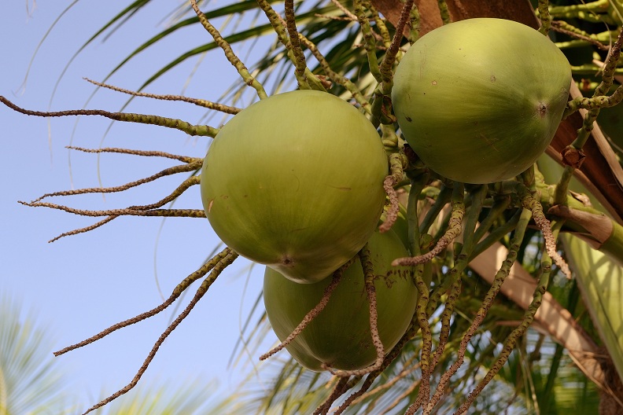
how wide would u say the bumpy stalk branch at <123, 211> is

0.007 m, roughly.

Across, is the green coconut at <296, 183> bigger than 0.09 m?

Yes

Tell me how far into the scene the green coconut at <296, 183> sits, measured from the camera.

Around 1.121 m.

